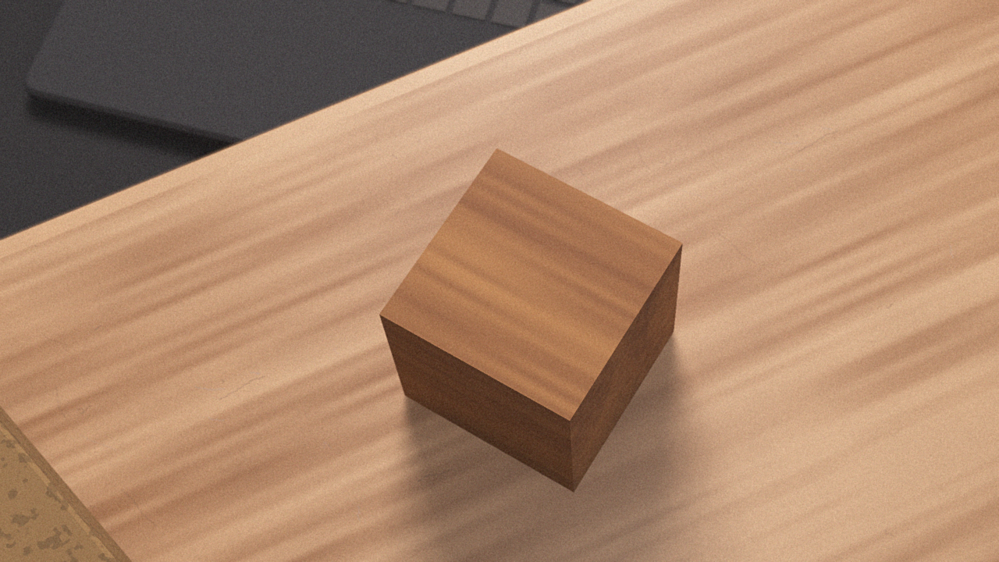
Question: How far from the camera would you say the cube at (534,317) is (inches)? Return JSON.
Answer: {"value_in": 11.0}

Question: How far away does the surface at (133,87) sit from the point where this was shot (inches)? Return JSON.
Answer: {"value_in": 28.1}

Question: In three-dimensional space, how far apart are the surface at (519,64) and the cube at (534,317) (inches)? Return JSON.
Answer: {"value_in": 3.6}

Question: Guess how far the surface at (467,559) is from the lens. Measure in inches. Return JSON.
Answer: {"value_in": 11.9}

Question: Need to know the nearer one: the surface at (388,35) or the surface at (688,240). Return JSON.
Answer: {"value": "surface at (688,240)"}

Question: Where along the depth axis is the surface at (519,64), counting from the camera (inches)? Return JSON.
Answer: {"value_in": 13.8}

